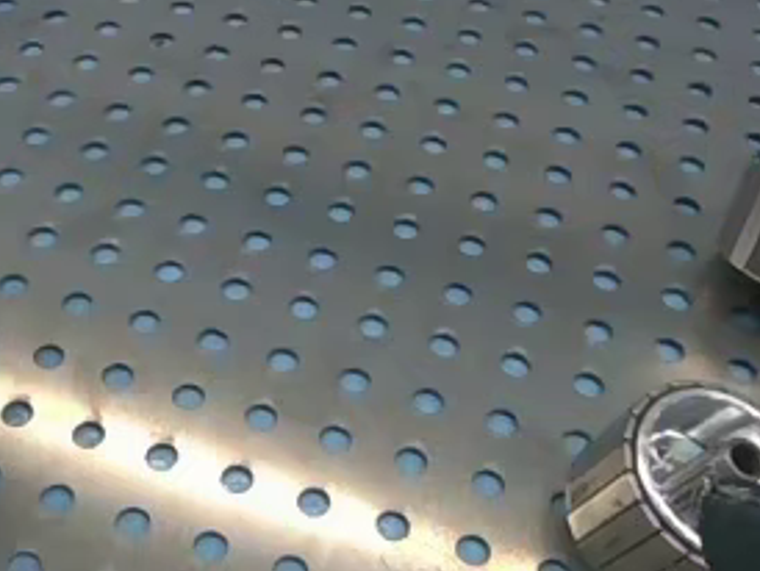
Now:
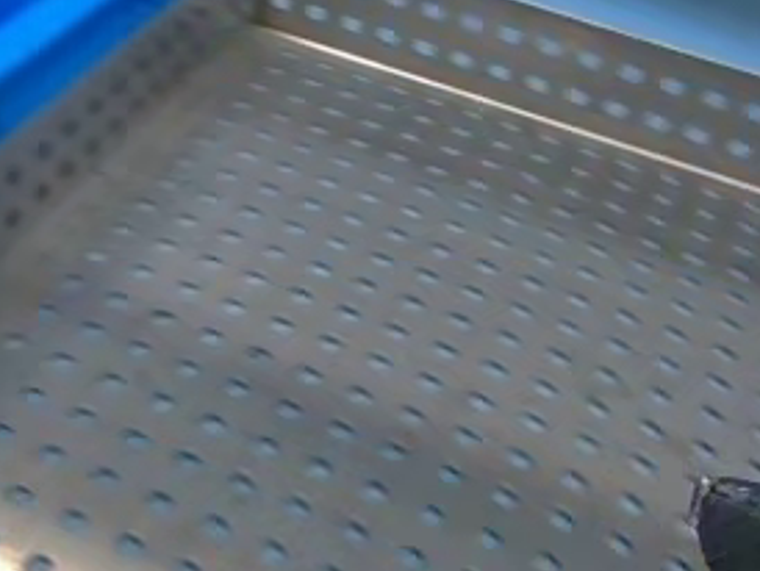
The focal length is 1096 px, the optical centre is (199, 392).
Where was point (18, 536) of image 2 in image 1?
out of view
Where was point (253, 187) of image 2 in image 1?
out of view
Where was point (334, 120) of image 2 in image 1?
out of view
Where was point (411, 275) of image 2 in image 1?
out of view
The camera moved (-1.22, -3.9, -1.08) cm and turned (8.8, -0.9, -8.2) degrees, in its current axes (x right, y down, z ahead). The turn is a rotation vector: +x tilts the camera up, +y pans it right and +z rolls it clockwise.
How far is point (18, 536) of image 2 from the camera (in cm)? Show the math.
Same point in image 1: out of view, so can't triangulate
Estimated depth ≈ 26.8 cm
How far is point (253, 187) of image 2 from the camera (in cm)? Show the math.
Same point in image 1: out of view, so can't triangulate
Estimated depth ≈ 38.4 cm
